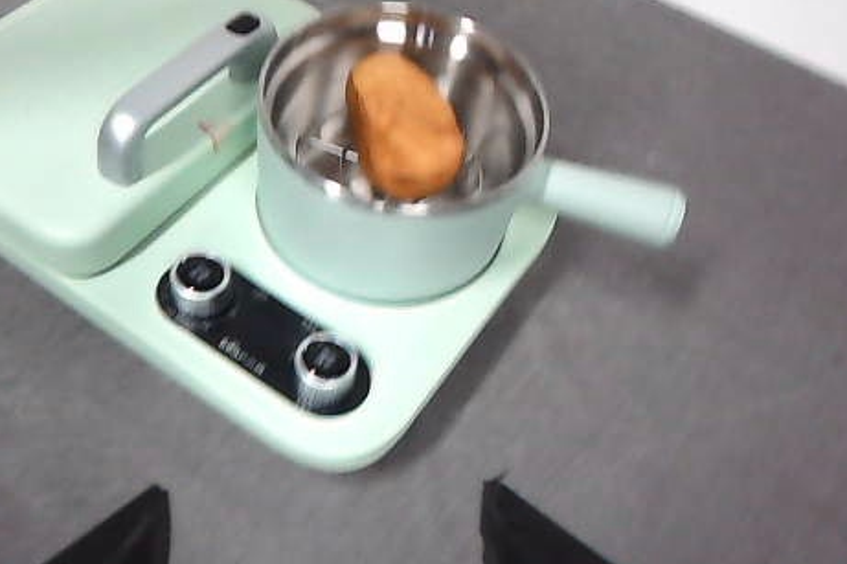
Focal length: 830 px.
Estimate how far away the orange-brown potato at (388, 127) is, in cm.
45.1
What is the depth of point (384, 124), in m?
0.437
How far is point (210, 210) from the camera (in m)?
0.497
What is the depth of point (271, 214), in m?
0.468
